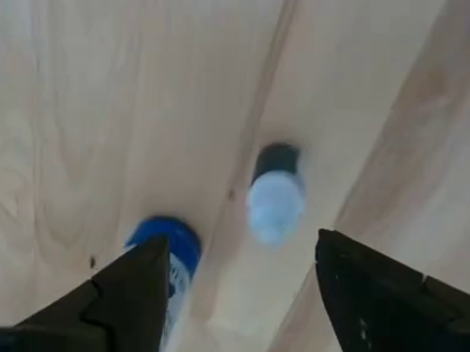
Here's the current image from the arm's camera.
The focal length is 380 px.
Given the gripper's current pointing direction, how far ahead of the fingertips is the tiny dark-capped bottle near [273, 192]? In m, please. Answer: 0.030 m.
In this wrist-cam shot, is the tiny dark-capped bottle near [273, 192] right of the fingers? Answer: Yes.
